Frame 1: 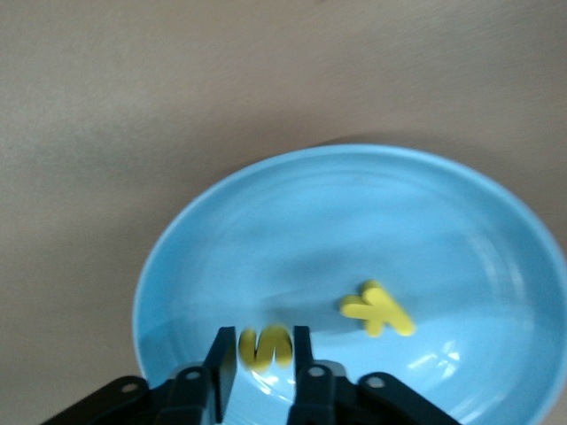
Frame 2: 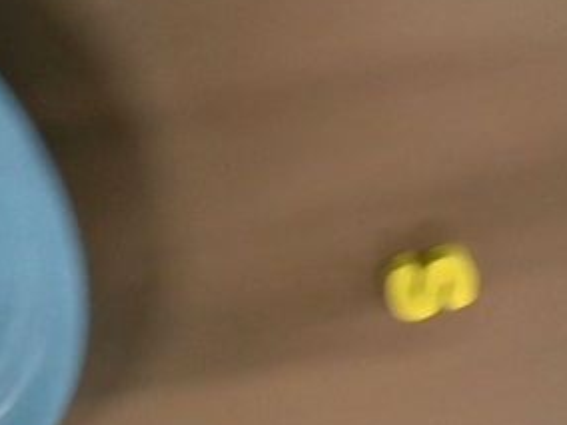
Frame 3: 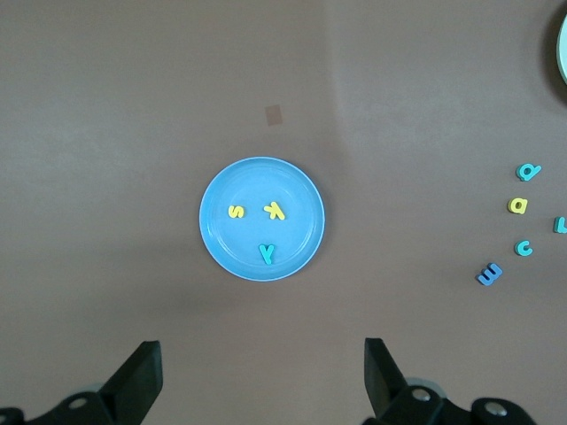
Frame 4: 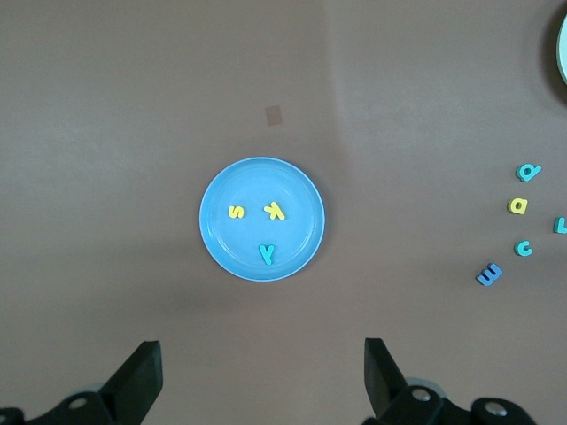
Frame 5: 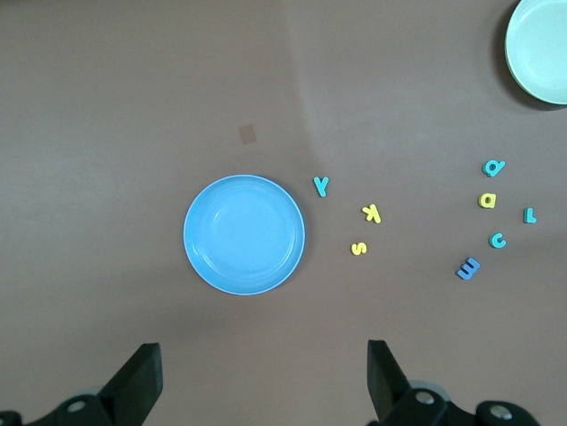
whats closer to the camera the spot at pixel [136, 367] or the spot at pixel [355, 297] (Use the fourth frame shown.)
spot at pixel [136, 367]
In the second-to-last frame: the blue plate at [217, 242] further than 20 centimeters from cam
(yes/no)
yes
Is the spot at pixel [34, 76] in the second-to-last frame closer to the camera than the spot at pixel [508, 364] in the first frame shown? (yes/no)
no
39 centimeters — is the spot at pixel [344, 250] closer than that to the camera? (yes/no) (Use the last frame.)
no
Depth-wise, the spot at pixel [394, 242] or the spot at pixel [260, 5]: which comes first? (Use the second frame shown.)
spot at pixel [260, 5]
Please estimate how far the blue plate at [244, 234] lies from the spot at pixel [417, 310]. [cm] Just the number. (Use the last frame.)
32.8
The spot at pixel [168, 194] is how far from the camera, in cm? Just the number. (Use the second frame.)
21.5
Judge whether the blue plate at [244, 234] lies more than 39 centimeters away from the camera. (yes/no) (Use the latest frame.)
yes
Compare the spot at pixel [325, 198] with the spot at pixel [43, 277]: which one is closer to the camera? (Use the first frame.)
spot at pixel [325, 198]
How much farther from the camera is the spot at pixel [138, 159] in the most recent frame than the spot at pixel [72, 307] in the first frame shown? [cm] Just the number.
40.0
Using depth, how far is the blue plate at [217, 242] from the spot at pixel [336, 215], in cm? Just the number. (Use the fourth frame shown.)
19.9
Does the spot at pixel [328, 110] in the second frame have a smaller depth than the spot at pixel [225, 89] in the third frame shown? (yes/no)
yes
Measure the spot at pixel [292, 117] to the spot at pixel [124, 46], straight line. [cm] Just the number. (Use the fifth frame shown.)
29.8
